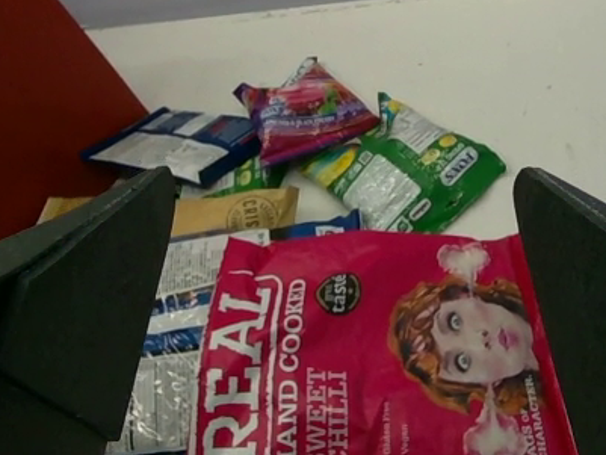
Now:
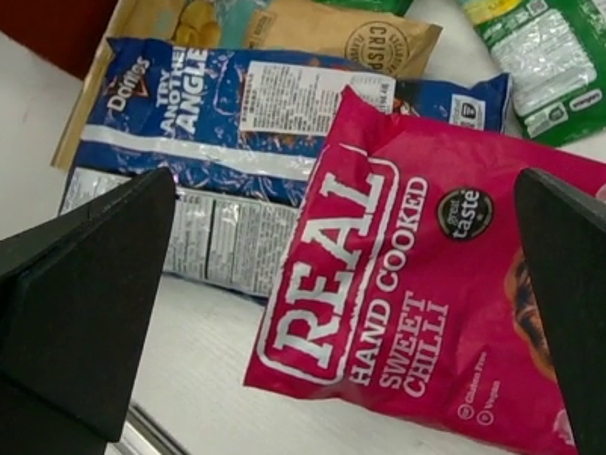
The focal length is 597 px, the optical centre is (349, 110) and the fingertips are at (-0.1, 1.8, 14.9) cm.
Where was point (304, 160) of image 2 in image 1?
[202, 308]
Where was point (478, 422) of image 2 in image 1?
out of view
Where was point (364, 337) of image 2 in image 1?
[281, 420]
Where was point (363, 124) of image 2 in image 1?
[246, 254]
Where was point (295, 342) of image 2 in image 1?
[222, 453]
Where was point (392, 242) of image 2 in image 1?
[285, 328]
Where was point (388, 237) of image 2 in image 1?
[281, 324]
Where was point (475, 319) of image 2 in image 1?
[371, 377]
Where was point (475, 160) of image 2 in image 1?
[338, 253]
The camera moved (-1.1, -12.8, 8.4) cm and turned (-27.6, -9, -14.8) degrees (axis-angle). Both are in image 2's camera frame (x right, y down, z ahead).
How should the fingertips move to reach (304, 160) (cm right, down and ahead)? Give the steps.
In image 1: (202, 308)
Lens distortion: small
Without the rotation = (202, 308) rotated by (27.6, 9, 14.8) degrees = (295, -16)
Shift in y = -16 - 160 = -176 px
Pixels from centre = -16 - 110 = -126 px
Depth = (focal length · move down - pixels from centre · move ahead) / shift = (597 · (-12.8) - (-126) · 8.4) / (-176) = (-7641.6 - (-1058.4)) / (-176) = -6583.2 / (-176) = 37.4 cm
Right of the camera = (x - centre x) · depth / focal length = (304 - 349) · 37.4 / 597 = -2.8 cm
Down from the camera = (y - centre y) · depth / focal length = (160 - 110) · 37.4 / 597 = 3.1 cm
From the fingertips = (right, down, depth) - fingertips = (-2.8, 3.1, 37.4) - (-0.1, 1.8, 14.9) = (-2.7, 1.3, 22.5) cm
Is that point where the fingertips would close? no
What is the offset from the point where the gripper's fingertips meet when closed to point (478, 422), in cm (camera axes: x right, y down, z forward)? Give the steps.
In image 1: out of view, so can't triangulate
Estimated depth ≈ 31.3 cm
Right of the camera ≈ 6.9 cm
Down from the camera ≈ 16.5 cm
From the fingertips = (right, down, depth) - fingertips = (6.9, 16.5, 31.3) - (-0.1, 1.8, 14.9) = (7.0, 14.7, 16.4) cm
Is that point where the fingertips would close? no
